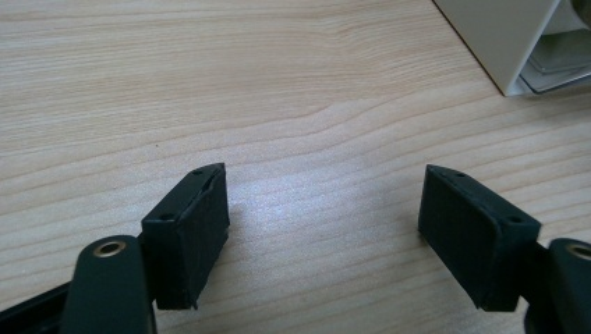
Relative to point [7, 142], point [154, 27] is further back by 3.7 cm.
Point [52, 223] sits 10.5 cm from the camera.
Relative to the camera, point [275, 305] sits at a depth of 9.5 cm.
